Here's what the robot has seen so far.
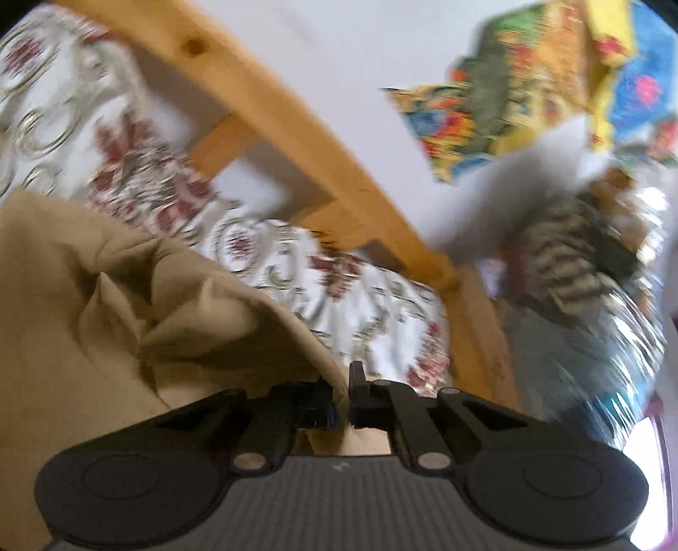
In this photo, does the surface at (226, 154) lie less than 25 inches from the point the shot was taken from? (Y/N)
Y
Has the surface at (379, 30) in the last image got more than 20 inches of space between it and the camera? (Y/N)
N
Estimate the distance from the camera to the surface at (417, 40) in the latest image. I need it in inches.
~11.5 inches
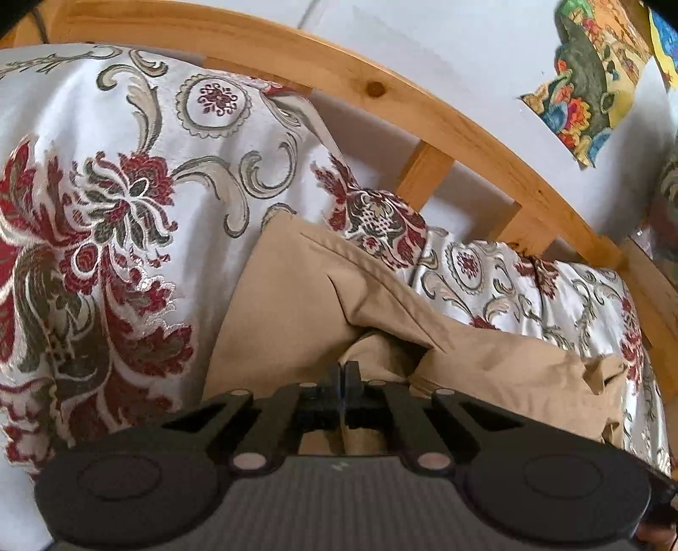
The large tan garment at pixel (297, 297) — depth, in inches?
~7.1 inches
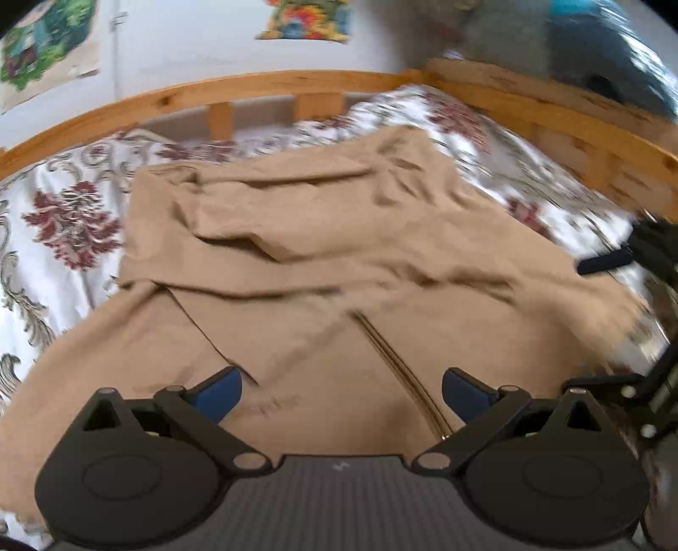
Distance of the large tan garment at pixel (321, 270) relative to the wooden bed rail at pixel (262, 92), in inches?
~19.0 inches
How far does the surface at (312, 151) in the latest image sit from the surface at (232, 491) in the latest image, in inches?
~17.7 inches
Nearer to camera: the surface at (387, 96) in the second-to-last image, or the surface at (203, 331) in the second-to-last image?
The surface at (203, 331) in the second-to-last image
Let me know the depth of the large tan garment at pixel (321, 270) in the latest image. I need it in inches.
~11.7 inches
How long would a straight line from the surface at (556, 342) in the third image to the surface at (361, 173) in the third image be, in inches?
~12.5 inches
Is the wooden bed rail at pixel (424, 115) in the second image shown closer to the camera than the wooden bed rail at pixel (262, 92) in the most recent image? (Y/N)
Y
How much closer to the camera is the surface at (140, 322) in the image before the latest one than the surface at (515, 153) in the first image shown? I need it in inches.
13.4 inches
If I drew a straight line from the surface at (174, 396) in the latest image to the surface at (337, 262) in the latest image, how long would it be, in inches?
~8.9 inches
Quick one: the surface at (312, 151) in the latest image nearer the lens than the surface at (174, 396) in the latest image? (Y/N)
N
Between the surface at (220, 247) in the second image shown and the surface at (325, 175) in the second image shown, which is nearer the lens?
The surface at (220, 247) in the second image shown
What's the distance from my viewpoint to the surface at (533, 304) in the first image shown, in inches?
~20.5 inches
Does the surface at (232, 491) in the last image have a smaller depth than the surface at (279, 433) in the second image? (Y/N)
Y
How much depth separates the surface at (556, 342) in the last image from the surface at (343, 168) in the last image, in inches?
~6.7 inches
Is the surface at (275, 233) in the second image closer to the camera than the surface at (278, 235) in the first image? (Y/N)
Y
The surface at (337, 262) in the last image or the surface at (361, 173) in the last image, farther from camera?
The surface at (361, 173) in the last image
